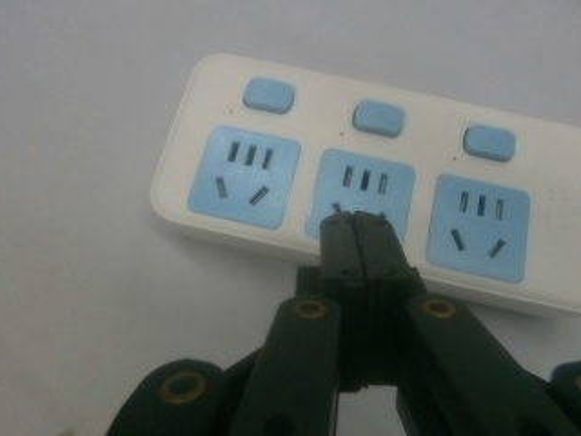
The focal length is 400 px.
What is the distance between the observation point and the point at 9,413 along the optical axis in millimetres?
153

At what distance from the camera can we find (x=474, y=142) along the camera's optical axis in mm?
141

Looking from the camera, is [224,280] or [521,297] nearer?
[521,297]

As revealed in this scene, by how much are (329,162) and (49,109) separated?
13.4 centimetres

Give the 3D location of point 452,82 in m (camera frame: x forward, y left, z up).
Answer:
(0.183, -0.078, 0.065)

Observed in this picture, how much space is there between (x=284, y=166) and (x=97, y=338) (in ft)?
0.33

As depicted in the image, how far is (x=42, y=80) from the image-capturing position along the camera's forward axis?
190 millimetres

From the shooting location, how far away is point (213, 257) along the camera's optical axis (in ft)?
0.54

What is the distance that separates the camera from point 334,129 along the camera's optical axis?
145 mm

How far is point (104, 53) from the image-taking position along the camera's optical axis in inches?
7.58

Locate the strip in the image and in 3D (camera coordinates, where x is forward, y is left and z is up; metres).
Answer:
(384,182), at (0.139, -0.034, 0.013)

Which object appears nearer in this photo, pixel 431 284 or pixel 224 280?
pixel 431 284

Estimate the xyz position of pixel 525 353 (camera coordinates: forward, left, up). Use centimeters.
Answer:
(15.0, -9.3, -5.4)

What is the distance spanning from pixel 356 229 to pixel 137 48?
0.16 m

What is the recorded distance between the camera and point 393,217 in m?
0.14

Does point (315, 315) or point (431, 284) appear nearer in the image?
point (315, 315)

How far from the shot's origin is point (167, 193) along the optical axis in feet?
0.47

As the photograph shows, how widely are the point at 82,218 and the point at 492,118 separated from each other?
0.17 m
